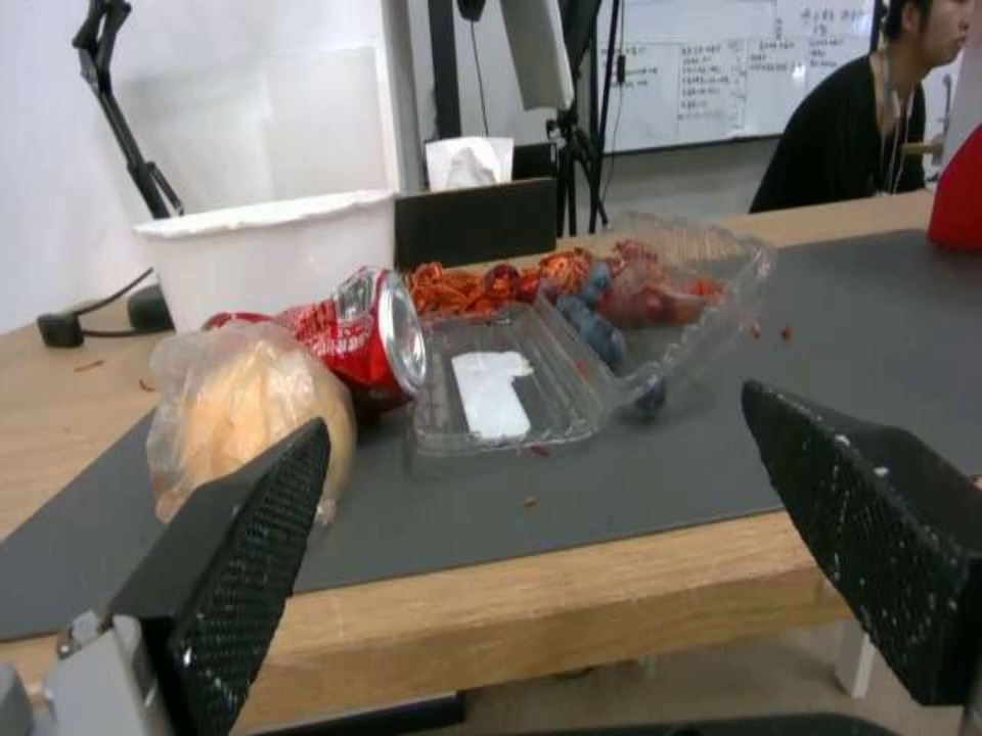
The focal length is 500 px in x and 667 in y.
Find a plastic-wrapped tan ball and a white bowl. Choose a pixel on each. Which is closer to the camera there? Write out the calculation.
Plastic-wrapped tan ball: pixel (240, 384), depth: about 21.6 cm
White bowl: pixel (271, 257), depth: about 37.6 cm
Depths: 21.6 < 37.6
Closer: plastic-wrapped tan ball
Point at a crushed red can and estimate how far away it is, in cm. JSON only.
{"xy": [363, 330], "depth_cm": 26.6}
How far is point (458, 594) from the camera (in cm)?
18.4
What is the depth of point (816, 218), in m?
0.709
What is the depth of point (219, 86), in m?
0.714
